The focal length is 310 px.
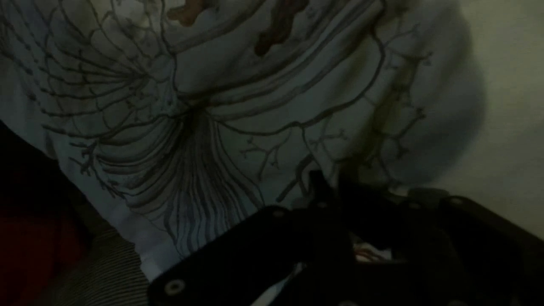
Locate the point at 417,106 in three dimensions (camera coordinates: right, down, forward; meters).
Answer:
(0.070, -0.024, 0.151)

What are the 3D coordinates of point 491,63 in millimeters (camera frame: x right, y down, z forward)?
(99, -41, 141)

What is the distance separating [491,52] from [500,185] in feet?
0.210

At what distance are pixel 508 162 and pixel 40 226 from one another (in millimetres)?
577

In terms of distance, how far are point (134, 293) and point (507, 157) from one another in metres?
0.437

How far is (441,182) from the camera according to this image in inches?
6.23

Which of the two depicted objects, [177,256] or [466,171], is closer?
[466,171]

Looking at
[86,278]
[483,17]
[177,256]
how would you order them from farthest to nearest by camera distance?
[86,278]
[177,256]
[483,17]

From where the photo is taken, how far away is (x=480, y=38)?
0.459 feet

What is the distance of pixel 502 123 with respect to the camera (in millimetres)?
146

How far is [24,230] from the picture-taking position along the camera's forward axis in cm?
46.2

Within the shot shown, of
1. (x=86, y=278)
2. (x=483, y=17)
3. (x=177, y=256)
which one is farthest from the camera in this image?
(x=86, y=278)

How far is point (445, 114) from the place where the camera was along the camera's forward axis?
14.9 cm

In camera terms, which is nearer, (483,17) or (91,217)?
(483,17)

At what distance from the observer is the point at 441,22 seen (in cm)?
14.1

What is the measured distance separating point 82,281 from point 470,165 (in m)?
0.544

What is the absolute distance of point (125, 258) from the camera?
0.454 m

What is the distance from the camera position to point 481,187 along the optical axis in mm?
155

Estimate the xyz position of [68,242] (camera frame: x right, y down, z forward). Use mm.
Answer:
(-328, 140, 498)

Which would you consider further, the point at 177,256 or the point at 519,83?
the point at 177,256

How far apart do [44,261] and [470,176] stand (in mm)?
589

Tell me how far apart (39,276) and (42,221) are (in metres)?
0.097

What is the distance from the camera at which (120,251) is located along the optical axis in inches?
18.33
